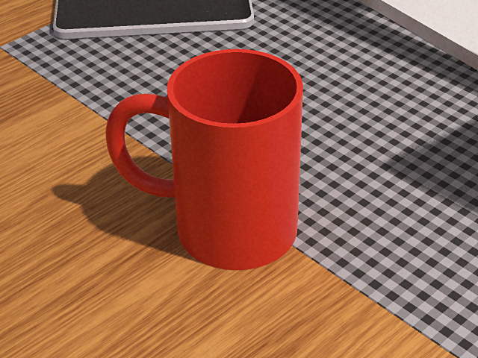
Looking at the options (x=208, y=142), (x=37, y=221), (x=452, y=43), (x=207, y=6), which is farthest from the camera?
(x=207, y=6)

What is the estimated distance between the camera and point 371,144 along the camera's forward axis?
1.869ft

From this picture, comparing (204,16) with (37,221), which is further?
(204,16)

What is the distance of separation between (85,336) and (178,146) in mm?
104

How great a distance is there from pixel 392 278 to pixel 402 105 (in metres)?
0.154

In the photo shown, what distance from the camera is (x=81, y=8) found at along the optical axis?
0.681 meters

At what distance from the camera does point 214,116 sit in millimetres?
501

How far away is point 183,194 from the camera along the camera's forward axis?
475 millimetres

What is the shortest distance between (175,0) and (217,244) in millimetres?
268

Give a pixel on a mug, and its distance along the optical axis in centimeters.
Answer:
(225, 162), 44.3 centimeters

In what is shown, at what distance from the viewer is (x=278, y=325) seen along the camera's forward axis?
1.516 ft

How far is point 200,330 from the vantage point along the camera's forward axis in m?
0.460

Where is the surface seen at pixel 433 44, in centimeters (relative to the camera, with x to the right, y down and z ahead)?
(13.6, -9.4, 65.3)

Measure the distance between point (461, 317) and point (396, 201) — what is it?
3.52 inches

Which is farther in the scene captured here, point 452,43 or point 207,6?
point 207,6

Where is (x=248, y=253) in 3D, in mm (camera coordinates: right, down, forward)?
(5, 38, 483)

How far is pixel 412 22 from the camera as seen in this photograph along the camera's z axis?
66.2cm

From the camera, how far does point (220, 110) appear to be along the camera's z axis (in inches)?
19.66
